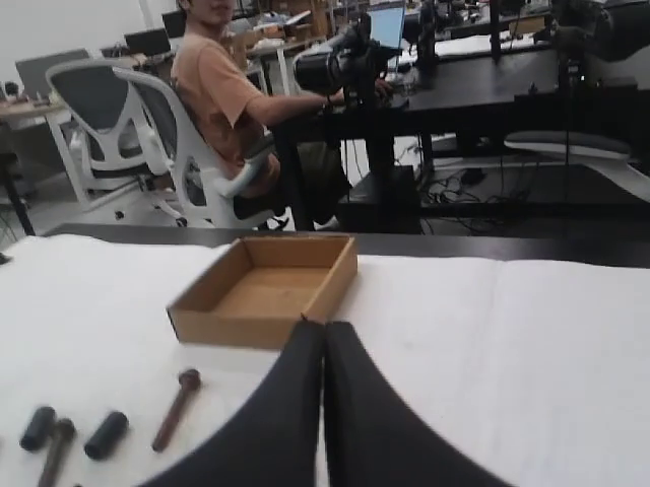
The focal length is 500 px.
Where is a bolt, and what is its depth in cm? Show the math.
Pixel: (176, 408)
Endpoints: (161, 452), (194, 369)
Size in the image = sqrt((194 - 161)**2 + (452 - 369)**2) = 89 px
Physical size ~ 7.2 cm
Depth = focal length * physical size / size in the image = 500 * 7.2 / 89 = 40.4 cm
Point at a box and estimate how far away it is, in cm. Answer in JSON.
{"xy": [239, 331], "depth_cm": 47.3}
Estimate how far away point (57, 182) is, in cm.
443.7
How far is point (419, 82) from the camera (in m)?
1.693
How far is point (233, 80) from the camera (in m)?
1.531
